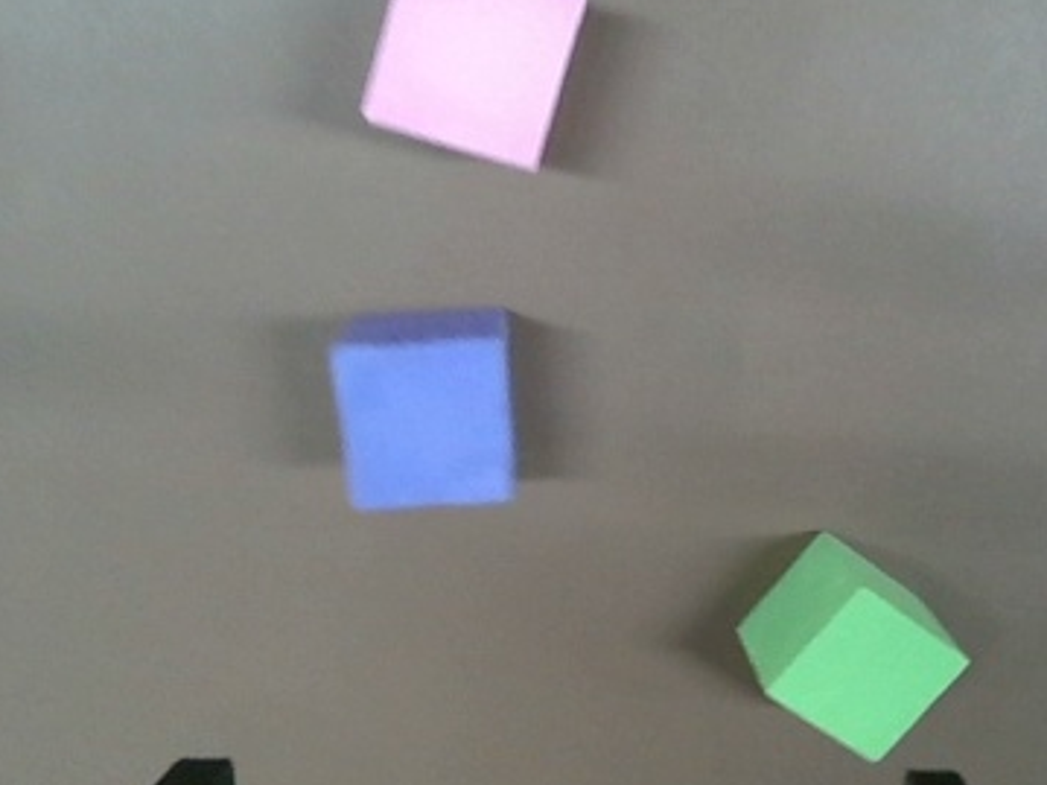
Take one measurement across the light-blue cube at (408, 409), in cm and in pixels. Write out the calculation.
Actual size ~ 6.0 cm
Opposite edges: (339, 414), (508, 404)
Size in pixels = sqrt((508 - 339)**2 + (414 - 404)**2) = 169 px
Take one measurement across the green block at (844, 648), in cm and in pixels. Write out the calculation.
Actual size ~ 7.9 cm
Opposite edges: (774, 588), (920, 713)
Size in pixels = sqrt((920 - 774)**2 + (713 - 588)**2) = 192 px
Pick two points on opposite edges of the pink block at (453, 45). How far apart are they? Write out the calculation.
Actual size ~ 6.0 cm
Opposite edges: (387, 26), (563, 77)
Size in pixels = sqrt((563 - 387)**2 + (77 - 26)**2) = 183 px
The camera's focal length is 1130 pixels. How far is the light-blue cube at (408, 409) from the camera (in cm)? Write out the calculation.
Depth = focal length * actual size / size in pixels = 1130 * 6.0 / 169 = 40.1 cm
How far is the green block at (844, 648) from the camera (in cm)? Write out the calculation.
Depth = focal length * actual size / size in pixels = 1130 * 7.9 / 192 = 46.5 cm
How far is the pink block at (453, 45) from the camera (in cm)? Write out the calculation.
Depth = focal length * actual size / size in pixels = 1130 * 6.0 / 183 = 37.0 cm
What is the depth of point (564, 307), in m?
0.465
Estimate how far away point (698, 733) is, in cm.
52.4
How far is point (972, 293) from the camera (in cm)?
48.1
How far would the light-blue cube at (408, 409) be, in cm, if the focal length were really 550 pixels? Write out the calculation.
Depth = focal length * actual size / size in pixels = 550 * 6.0 / 169 = 19.5 cm
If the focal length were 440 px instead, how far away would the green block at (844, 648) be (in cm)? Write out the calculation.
Depth = focal length * actual size / size in pixels = 440 * 7.9 / 192 = 18.1 cm
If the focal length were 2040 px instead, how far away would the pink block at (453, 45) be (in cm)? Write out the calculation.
Depth = focal length * actual size / size in pixels = 2040 * 6.0 / 183 = 66.9 cm
